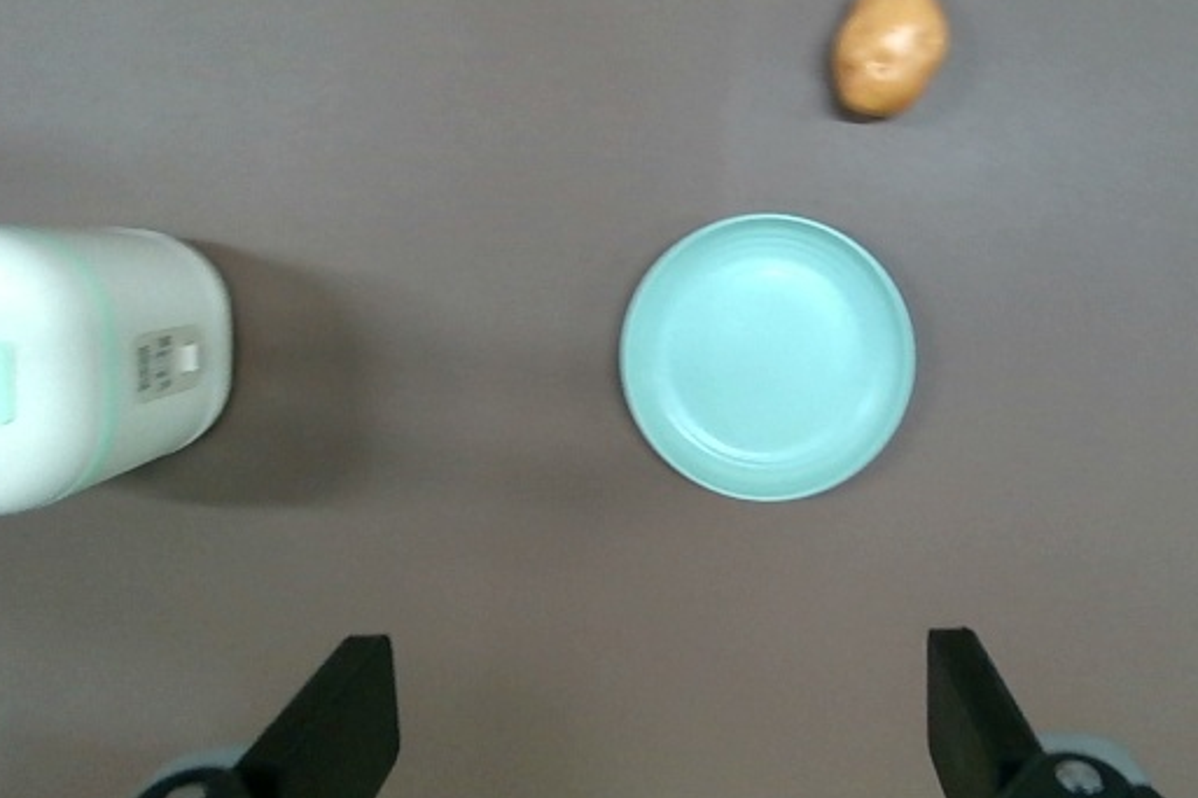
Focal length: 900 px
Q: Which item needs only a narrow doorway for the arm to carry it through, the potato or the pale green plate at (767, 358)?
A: the potato
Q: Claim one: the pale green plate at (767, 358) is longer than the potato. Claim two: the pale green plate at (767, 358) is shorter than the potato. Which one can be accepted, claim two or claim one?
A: claim one
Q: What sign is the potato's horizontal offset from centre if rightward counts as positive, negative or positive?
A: positive
